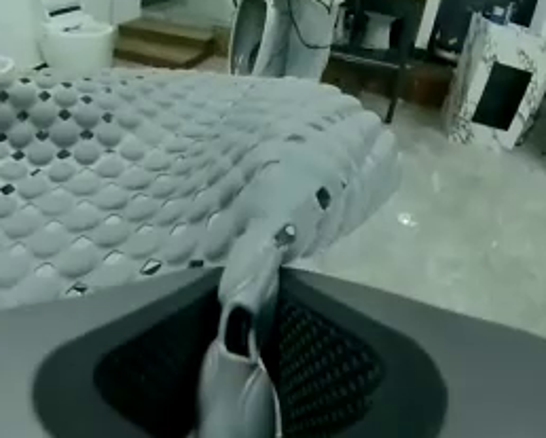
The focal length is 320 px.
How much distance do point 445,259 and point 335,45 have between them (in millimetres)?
1596

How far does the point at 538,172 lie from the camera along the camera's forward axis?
179.2 cm

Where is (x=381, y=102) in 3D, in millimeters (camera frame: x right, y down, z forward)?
(843, -840, 2237)

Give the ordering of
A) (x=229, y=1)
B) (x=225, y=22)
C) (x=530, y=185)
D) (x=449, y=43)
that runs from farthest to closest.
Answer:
(x=229, y=1) > (x=225, y=22) > (x=449, y=43) > (x=530, y=185)

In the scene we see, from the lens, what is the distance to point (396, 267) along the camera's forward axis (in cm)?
124.8

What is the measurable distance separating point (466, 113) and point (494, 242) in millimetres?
904

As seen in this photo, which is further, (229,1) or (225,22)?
(229,1)

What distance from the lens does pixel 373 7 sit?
149.5 cm

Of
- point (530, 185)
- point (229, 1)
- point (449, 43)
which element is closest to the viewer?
point (530, 185)

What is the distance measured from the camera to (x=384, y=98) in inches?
89.96

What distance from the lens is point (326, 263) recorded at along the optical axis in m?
1.227

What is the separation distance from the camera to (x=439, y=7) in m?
1.949

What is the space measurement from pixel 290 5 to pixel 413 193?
108.1cm

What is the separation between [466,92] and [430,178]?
666 millimetres

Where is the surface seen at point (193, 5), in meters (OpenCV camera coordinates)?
(-0.922, -2.404, 3.002)

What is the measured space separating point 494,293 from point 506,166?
1073 mm

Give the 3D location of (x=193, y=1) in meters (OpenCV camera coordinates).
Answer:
(-0.964, -2.565, 3.118)

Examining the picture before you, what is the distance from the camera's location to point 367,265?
4.074ft

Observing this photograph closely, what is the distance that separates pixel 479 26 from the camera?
1.563 meters

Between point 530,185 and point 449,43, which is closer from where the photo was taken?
point 530,185

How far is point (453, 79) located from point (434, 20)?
0.544m

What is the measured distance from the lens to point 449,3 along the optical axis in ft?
6.196
